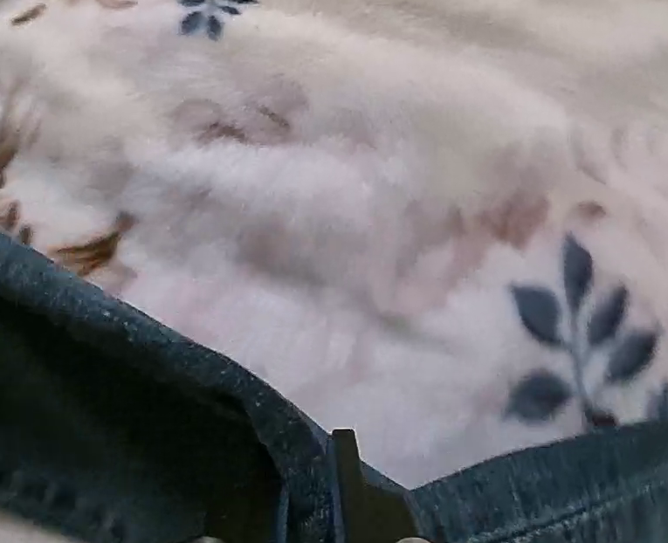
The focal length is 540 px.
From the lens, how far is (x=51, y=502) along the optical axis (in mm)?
115

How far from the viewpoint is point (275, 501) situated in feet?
0.273

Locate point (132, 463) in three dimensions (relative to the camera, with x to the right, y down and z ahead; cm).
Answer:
(-4.7, 4.5, 11.4)

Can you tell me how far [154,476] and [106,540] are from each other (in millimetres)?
25

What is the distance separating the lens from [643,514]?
11.4 cm

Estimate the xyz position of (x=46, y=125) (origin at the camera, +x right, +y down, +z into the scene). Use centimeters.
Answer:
(-8.4, -4.4, 13.8)

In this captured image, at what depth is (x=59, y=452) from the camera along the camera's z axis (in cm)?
11.6

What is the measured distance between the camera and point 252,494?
8.5cm

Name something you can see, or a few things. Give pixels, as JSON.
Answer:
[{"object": "pants", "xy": [8, 308]}]

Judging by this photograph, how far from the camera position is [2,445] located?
116 millimetres

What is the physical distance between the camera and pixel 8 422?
116mm

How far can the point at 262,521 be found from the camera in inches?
3.09
